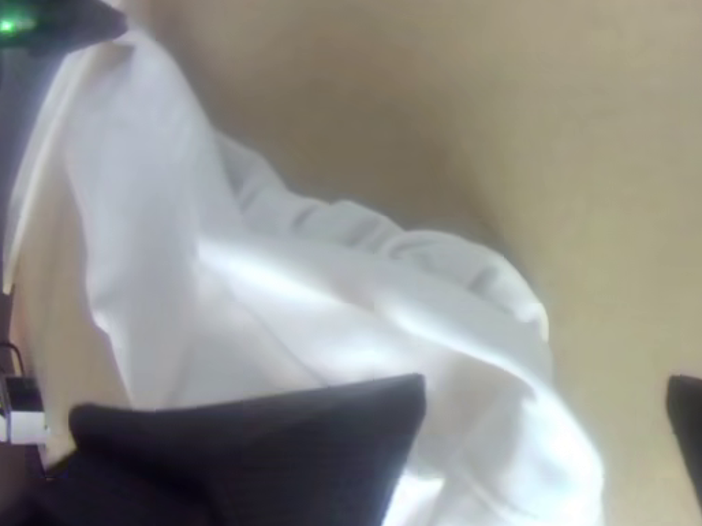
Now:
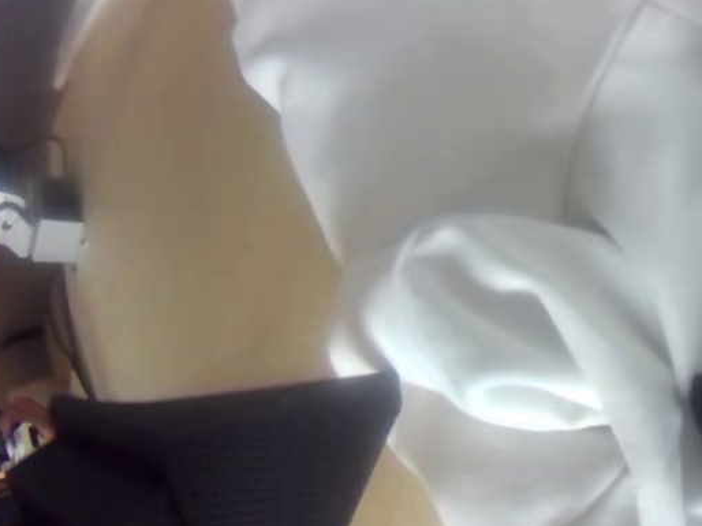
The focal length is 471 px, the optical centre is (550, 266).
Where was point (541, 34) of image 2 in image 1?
[187, 300]
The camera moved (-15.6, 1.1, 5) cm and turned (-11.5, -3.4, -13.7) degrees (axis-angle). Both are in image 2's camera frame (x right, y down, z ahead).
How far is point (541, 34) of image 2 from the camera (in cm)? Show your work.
Same point in image 1: (187, 300)
Lens distortion: too large to triangulate
Depth ≈ 13.1 cm
